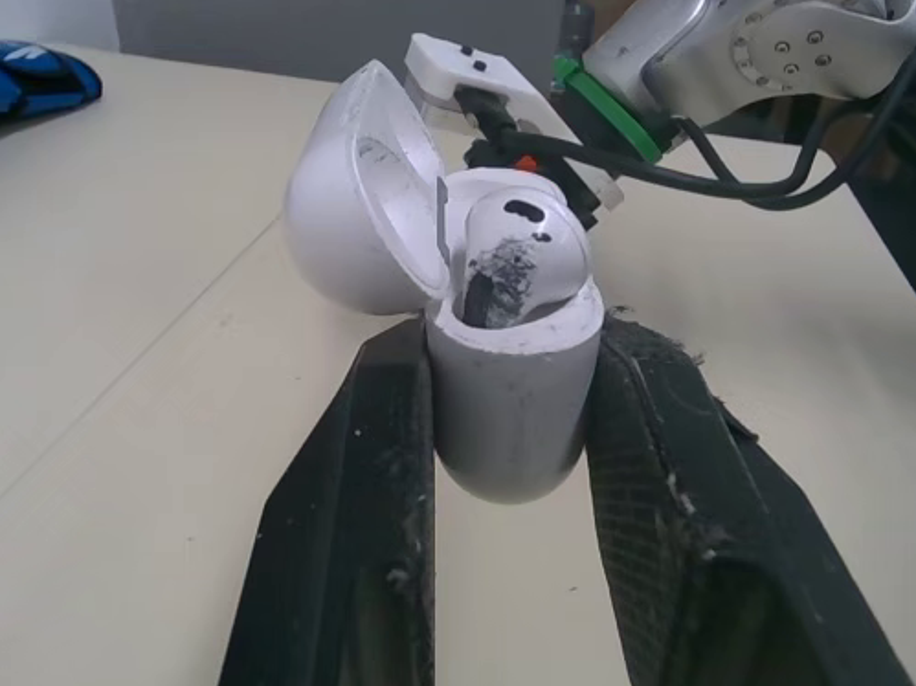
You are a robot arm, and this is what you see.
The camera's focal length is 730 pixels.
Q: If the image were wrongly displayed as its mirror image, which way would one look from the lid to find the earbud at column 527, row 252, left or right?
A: left
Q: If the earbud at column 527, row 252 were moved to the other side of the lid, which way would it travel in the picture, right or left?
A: left
